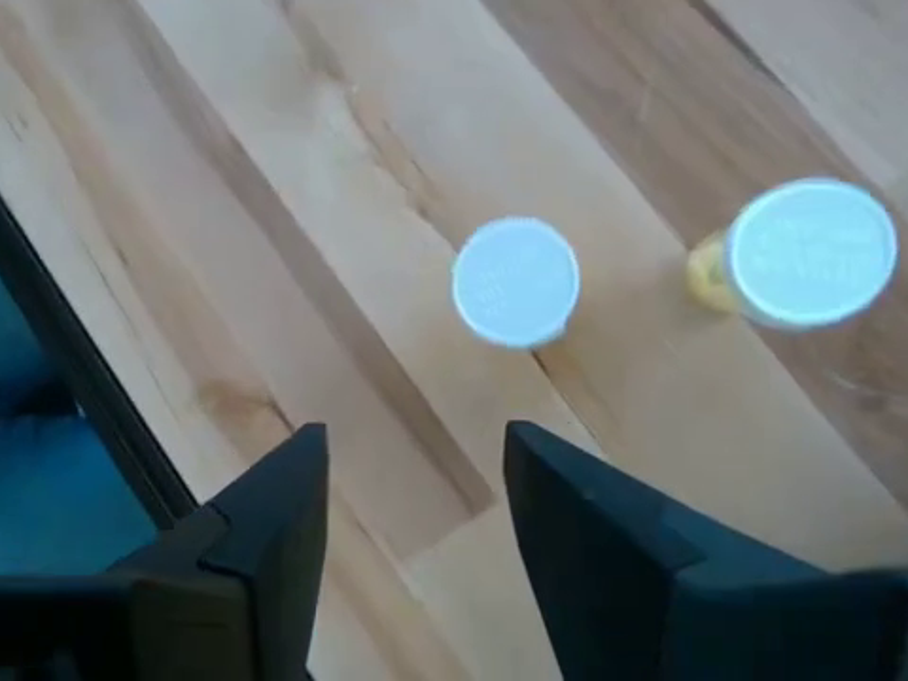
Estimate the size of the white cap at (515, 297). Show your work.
True size ≈ 2.7 cm
Edge pixels: (515, 218), (515, 347)
Size in pixels = 347 - 218 = 129 px
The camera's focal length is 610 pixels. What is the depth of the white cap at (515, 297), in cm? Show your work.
Distance = focal length · true size / size in pixels = 610 · 2.7 / 129 = 12.8 cm
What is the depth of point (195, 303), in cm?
22.3
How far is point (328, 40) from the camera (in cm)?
20.3
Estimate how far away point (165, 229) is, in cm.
22.5
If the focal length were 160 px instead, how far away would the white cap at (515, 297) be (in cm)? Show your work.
Distance = focal length · true size / size in pixels = 160 · 2.7 / 129 = 3.3 cm
